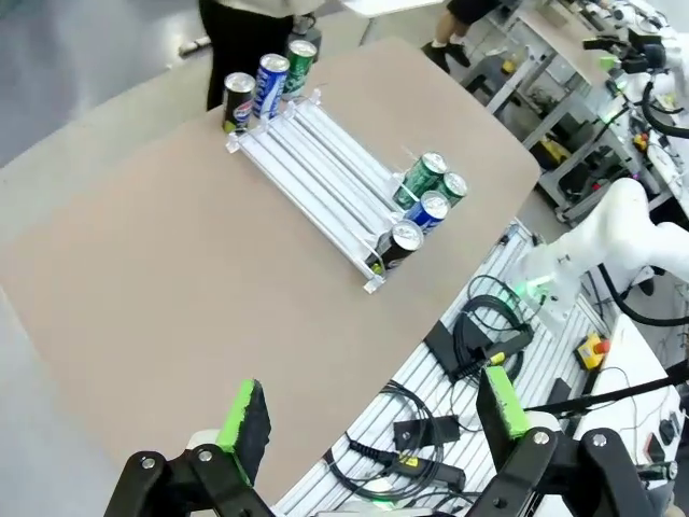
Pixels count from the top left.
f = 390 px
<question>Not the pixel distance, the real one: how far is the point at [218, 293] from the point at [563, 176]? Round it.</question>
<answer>Approx. 2.58 metres</answer>
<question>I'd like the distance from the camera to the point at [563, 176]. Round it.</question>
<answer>Approx. 2.38 metres</answer>
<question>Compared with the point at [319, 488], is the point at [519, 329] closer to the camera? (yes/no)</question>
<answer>No</answer>
